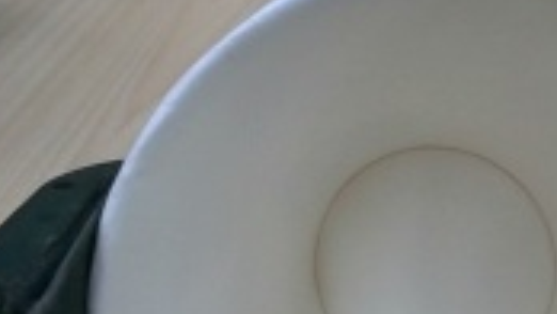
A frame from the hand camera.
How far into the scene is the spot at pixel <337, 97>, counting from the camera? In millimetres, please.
88 millimetres.
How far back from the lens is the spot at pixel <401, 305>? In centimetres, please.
10.1 centimetres.
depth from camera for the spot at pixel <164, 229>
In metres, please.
0.082 metres.
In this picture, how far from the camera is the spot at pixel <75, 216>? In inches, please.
3.1 inches.
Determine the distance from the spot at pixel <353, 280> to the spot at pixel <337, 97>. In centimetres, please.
2.9 centimetres.
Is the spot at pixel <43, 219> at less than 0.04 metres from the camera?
No.
